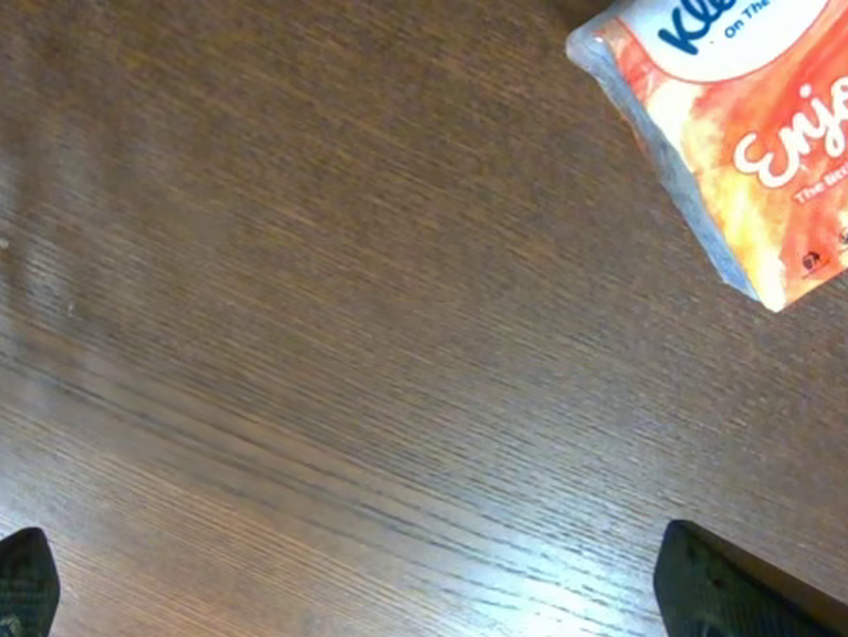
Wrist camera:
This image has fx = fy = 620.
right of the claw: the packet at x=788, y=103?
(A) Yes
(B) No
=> (A) Yes
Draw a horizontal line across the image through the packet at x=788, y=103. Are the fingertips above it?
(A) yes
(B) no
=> (B) no
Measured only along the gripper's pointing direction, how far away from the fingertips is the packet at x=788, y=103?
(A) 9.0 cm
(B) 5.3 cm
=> (B) 5.3 cm
